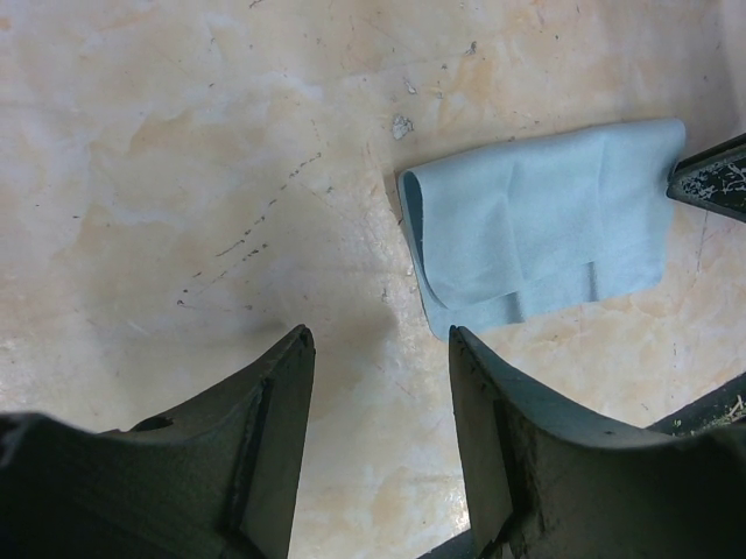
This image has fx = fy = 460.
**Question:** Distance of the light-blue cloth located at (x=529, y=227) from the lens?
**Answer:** Close to 7.3 inches.

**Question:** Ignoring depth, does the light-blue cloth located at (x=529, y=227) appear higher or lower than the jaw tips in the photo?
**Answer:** The light-blue cloth located at (x=529, y=227) is higher in the photo.

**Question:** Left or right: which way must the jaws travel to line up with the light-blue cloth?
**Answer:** Right, as far as I can tell.

